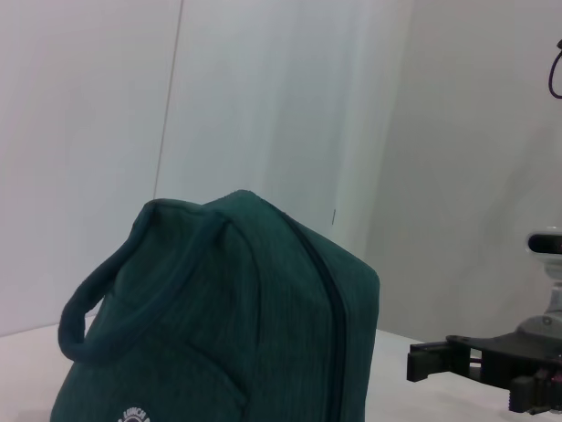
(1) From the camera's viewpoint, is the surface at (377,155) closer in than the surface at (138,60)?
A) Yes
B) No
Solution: B)
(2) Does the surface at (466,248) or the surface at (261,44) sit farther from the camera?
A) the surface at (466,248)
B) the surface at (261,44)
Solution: A)
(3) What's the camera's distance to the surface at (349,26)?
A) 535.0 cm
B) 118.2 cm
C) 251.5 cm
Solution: B)
